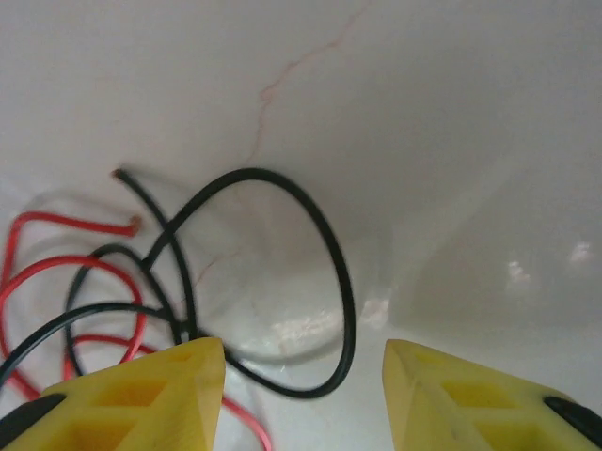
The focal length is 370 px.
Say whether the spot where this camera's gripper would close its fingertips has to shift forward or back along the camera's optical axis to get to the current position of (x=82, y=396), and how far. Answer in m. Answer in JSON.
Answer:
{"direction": "back", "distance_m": 0.030}

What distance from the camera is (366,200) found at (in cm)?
9.4

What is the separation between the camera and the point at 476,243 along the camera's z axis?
3.52 inches

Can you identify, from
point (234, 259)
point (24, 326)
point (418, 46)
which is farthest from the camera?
point (24, 326)

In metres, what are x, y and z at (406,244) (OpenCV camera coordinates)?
(0.027, 0.005, 0.094)

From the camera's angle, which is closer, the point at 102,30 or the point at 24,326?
the point at 102,30

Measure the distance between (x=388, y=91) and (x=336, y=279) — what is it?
0.050 meters

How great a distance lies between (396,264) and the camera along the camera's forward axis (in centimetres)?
9.7

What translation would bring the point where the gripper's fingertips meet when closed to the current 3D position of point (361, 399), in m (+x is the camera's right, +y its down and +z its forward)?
(0.018, 0.020, 0.020)

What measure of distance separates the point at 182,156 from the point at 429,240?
70 millimetres

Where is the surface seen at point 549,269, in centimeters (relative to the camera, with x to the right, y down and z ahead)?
(5.9, 1.0, 8.7)

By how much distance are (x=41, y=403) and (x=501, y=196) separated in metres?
0.100

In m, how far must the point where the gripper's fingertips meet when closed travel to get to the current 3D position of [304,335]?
0.018

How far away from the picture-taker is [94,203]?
0.118m

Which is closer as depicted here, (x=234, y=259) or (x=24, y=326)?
(x=234, y=259)

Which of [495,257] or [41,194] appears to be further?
[41,194]

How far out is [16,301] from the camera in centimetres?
14.5

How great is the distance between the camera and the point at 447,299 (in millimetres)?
96

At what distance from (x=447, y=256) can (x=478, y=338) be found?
0.025 metres

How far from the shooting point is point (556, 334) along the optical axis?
9.1 cm

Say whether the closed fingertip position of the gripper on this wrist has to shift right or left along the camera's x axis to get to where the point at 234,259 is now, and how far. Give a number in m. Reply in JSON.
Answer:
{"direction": "left", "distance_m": 0.021}

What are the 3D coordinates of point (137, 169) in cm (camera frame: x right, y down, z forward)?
(-4.8, -1.7, 10.9)

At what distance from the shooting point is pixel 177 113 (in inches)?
3.94

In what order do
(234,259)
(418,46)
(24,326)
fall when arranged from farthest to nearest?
(24,326) > (234,259) > (418,46)

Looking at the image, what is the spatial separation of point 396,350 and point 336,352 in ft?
0.100

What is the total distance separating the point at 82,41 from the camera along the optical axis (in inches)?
3.97

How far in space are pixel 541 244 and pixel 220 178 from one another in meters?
0.082
